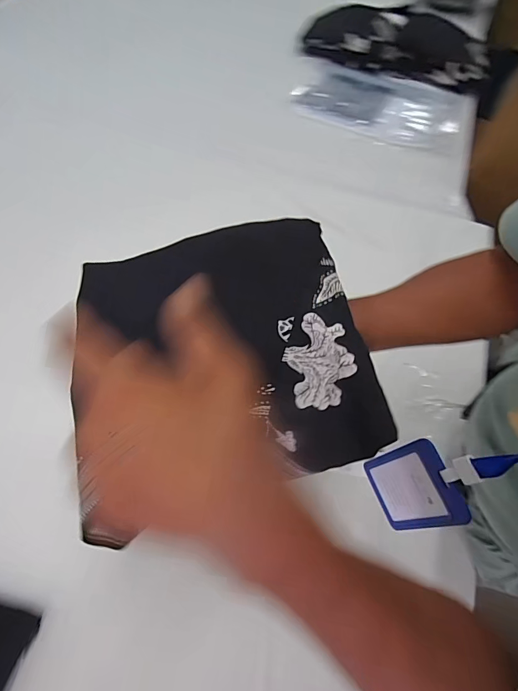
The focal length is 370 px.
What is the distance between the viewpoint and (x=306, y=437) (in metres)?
0.304

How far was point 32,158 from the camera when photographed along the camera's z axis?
140.4 centimetres

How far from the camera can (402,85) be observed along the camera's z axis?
1047 millimetres

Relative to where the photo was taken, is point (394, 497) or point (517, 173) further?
point (517, 173)

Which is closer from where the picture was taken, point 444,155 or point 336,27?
point 444,155

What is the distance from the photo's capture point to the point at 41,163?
142.2 cm

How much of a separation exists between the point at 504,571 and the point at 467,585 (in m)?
0.070

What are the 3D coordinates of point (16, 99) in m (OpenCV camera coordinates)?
(-0.835, -0.846, 1.283)

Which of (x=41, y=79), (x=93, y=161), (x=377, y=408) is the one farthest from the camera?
(x=93, y=161)

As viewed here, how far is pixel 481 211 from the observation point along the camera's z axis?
2.674ft

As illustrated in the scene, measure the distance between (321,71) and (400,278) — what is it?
73.8 centimetres

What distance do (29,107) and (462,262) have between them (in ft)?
5.294

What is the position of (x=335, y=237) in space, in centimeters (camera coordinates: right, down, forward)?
(16.2, -22.9, 78.6)

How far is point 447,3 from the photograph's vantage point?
135.1 centimetres

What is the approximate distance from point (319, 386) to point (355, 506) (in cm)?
33.9

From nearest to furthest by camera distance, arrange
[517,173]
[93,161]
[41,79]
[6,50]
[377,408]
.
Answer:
1. [377,408]
2. [517,173]
3. [6,50]
4. [41,79]
5. [93,161]

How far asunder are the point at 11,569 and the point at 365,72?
136.1 centimetres

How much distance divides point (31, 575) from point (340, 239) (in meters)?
0.748

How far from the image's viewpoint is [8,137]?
52.40 inches

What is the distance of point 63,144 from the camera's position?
56.70 inches

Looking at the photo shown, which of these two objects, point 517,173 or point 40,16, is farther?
point 40,16

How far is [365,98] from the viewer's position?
3.359ft

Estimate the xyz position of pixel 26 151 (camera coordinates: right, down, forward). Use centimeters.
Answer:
(-87.6, -73.0, 140.3)
